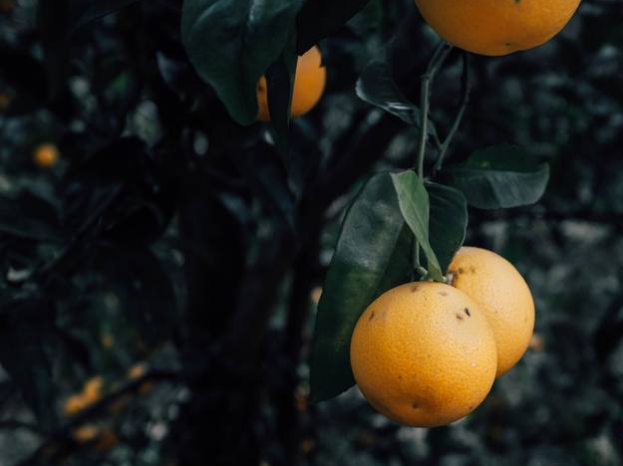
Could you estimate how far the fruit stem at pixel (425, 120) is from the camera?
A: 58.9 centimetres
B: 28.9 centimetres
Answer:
A: 58.9 centimetres
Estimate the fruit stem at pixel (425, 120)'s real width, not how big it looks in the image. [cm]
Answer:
0.4 centimetres
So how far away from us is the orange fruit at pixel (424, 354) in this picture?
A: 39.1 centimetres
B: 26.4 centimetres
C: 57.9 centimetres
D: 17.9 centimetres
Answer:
C: 57.9 centimetres
